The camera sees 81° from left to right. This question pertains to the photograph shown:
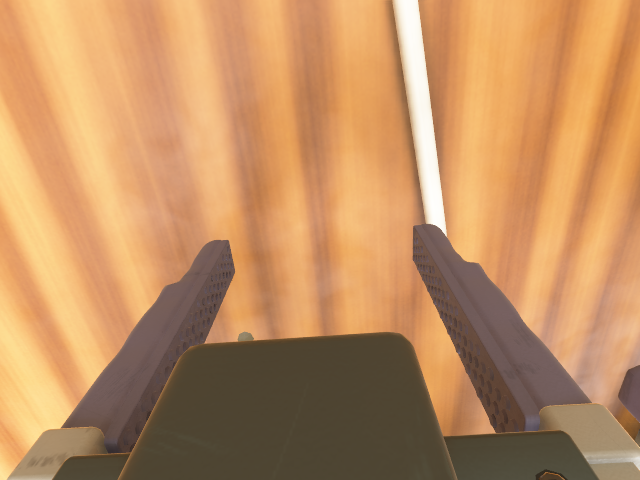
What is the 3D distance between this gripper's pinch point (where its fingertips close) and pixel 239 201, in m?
0.069

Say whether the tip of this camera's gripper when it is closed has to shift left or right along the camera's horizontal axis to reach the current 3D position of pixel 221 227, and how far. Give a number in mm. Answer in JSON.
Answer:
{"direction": "left", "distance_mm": 58}

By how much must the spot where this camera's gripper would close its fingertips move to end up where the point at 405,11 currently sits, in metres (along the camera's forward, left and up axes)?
(-0.001, -0.037, 0.106)

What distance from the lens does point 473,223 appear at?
23.1 centimetres

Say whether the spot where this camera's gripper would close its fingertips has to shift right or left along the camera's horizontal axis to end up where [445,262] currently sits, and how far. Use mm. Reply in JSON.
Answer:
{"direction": "right", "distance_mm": 43}

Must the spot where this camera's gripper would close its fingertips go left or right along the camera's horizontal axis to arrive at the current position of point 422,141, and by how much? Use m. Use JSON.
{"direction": "right", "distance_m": 0.053}

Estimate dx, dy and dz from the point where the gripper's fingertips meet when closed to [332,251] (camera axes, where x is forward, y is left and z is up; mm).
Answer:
(63, -7, -3)

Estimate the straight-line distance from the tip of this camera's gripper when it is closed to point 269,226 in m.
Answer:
0.062

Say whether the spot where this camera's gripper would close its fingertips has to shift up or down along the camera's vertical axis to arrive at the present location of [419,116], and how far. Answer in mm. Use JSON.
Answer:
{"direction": "up", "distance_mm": 66}

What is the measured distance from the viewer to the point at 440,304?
12.6cm

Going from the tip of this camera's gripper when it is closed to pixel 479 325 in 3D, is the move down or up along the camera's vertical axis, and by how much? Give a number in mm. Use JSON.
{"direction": "down", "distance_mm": 18}

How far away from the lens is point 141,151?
0.196 metres

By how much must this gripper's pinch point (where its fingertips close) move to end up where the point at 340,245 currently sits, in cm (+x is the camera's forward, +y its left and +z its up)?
(6.2, -1.2, 0.1)

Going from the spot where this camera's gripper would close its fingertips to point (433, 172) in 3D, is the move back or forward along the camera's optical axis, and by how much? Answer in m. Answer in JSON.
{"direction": "forward", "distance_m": 0.034}

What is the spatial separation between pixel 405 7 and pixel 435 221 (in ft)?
0.358

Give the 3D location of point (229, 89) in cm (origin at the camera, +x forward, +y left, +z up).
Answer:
(18.6, 4.5, 7.5)

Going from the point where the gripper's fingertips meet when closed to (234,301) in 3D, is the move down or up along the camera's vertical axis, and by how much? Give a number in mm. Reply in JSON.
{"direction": "down", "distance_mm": 36}

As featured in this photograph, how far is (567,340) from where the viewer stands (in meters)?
0.283
